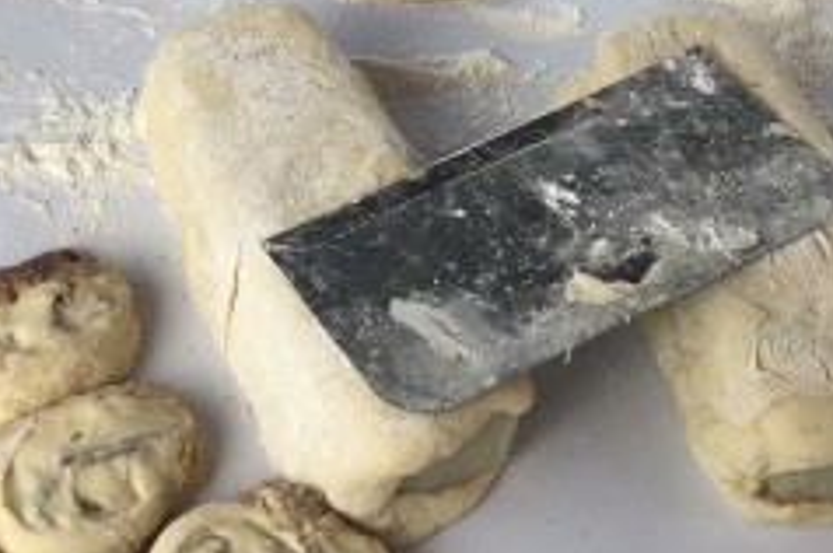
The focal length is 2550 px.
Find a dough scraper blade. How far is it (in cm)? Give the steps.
Location: (558, 232)
Endpoints: (320, 316), (803, 141)
Size in the image = sqrt((803 - 320)^2 + (316 - 141)^2) = 514 px
Physical size ≈ 17.9 cm
Distance from the camera = focal length * physical size / size in the image = 2550 * 17.9 / 514 = 88.8 cm
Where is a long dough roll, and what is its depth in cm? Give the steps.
Location: (257, 183)
Endpoints: (201, 22), (411, 540)
Size in the image = sqrt((411 - 201)^2 + (540 - 22)^2) = 559 px
Physical size ≈ 20.1 cm
Distance from the camera = focal length * physical size / size in the image = 2550 * 20.1 / 559 = 91.7 cm
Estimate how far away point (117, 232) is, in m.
0.99
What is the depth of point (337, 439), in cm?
87.0
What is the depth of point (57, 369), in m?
0.92
